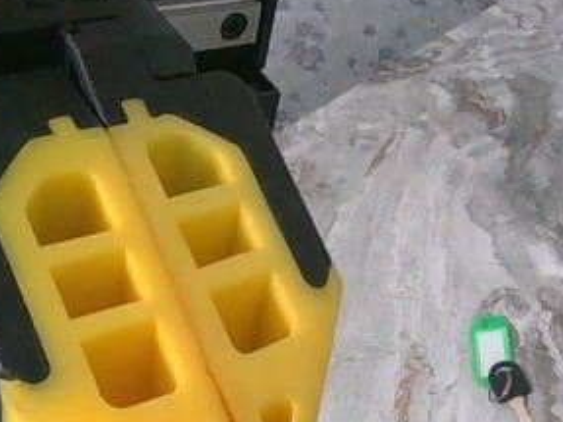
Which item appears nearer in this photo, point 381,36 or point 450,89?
point 450,89

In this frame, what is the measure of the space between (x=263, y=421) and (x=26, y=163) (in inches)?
1.87

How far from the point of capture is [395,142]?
603 mm

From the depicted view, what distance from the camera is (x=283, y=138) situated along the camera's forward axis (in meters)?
0.69

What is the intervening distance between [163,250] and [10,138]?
0.03m

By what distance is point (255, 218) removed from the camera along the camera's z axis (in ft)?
0.37

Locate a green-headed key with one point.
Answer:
(497, 354)

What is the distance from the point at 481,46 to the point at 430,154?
129 mm

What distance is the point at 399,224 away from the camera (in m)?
0.53

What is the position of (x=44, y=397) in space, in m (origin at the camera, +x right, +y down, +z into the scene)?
(-0.029, 0.023, 0.091)

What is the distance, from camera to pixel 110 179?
10.9 centimetres

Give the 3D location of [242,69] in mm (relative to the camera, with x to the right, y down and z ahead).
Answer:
(-8, -30, 164)

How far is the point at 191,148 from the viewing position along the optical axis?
117 millimetres

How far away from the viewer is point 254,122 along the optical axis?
4.83 inches

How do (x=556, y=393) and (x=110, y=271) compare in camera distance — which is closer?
(x=110, y=271)

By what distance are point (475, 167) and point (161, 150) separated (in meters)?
0.45

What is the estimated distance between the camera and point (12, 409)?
90 mm

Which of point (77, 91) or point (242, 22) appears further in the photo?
point (242, 22)
